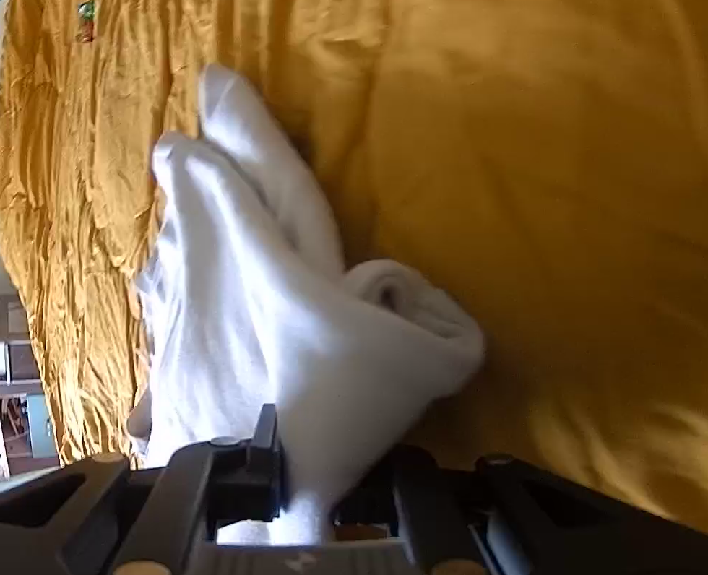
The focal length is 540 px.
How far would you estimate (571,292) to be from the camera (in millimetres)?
107

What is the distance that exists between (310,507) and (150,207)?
1.446 ft

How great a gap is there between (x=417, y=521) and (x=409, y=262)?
0.293ft

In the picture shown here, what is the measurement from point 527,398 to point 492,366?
12mm

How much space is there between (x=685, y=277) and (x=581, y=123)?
0.118 feet

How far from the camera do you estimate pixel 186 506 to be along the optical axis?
70 millimetres

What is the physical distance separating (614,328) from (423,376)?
0.135 feet

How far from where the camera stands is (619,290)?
0.099 meters

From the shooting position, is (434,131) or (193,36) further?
(193,36)

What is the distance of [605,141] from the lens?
0.307 feet

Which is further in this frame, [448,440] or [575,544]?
[448,440]

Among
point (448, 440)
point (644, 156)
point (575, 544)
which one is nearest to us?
point (575, 544)

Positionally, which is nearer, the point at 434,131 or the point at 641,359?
the point at 641,359

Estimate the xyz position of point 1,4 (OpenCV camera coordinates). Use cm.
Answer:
(-118.3, -98.9, 138.0)

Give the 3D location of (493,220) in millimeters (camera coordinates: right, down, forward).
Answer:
(32, -15, 120)

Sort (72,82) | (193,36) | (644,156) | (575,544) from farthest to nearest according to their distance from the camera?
(72,82) > (193,36) > (644,156) > (575,544)

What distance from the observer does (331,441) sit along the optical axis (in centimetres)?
9.8

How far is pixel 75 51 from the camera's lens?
114.6cm

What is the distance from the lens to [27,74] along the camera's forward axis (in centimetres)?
130.7

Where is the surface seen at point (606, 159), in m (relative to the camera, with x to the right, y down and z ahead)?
(0.049, -0.024, 0.094)

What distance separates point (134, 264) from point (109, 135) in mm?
189

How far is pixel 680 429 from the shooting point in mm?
95

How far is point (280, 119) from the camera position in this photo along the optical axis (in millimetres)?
221
